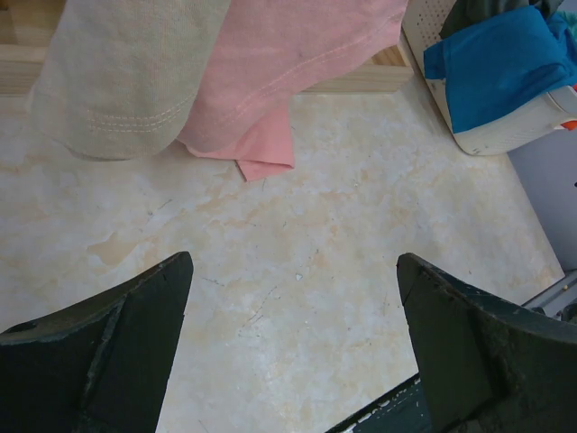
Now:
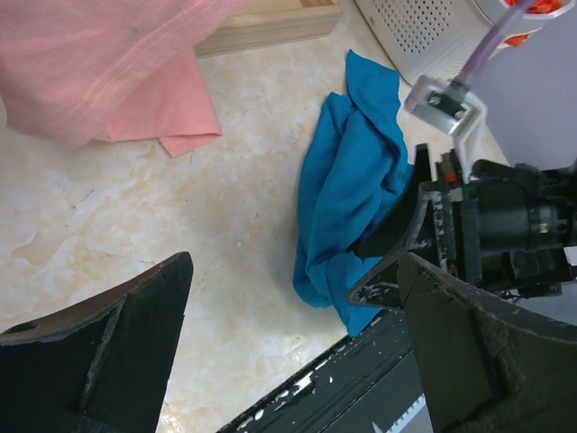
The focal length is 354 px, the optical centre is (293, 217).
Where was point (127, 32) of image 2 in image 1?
[294, 55]
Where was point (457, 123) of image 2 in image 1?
moved
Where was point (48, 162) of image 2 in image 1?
[134, 166]
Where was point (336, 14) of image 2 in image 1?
[407, 76]
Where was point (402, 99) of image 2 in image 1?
[454, 162]
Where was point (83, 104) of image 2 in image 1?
[233, 113]
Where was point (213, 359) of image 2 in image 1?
[261, 394]
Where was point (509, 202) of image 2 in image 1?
moved
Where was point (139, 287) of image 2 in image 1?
on the gripper
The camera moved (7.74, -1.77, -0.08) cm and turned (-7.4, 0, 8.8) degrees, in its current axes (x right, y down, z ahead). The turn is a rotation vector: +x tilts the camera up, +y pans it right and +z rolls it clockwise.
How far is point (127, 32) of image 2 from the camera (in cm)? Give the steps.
Match in image 1: (294, 55)
Lens distortion: small
Corrected for the turn = (294, 55) rotated by (7.4, 0, -8.8) degrees = (264, -2)
Parallax in x = 264 − 127 = 137 px
Pixels from centre = 264 − 293 = -29 px
Depth = (focal length × move right − pixels from centre × move ahead) / parallax = (354 × 7.74 − (-29) × (-0.08)) / 137 = (2739.96 − 2.32) / 137 = 2737.64 / 137 = 20.0 cm
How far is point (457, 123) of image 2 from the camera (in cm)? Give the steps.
Match in image 1: it moved, so can't triangulate
Depth by eye ≈ 23.2 cm
